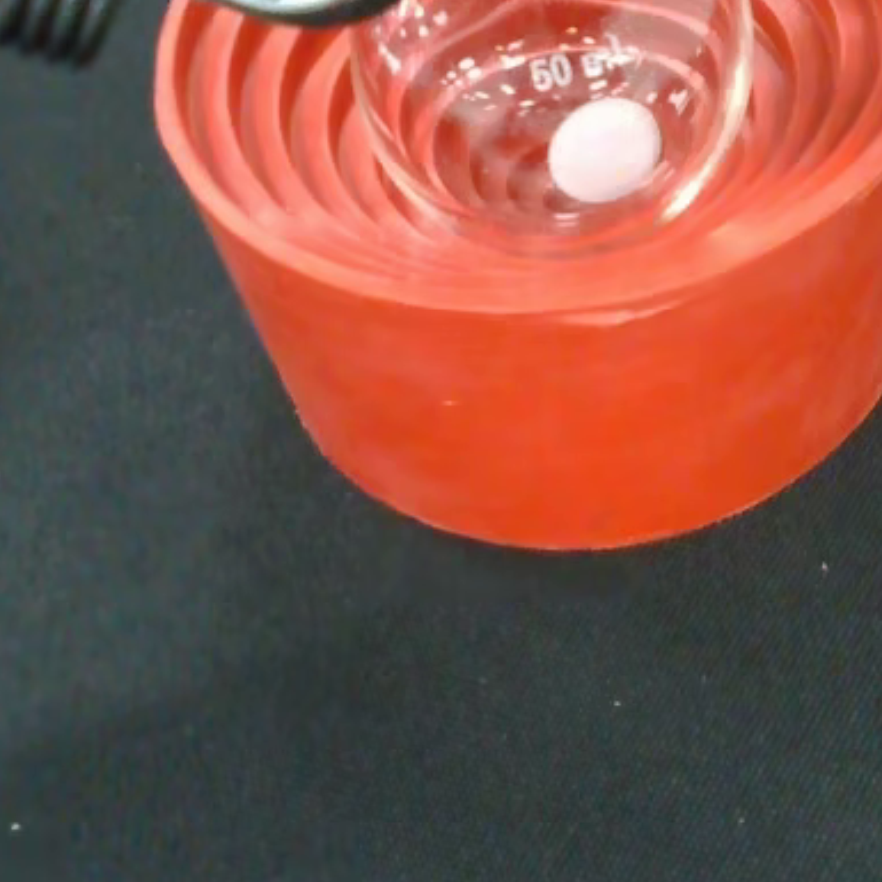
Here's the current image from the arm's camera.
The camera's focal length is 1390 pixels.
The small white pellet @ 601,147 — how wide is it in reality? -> 13 mm
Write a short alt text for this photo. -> A round-bottomed glass vessel with a white pellet sits in a red ringed stand on a dark cloth.
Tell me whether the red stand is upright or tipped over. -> The red stand is upright.
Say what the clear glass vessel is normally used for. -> holding or mixing liquids in a lab
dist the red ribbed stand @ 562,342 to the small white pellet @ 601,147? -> 25 mm
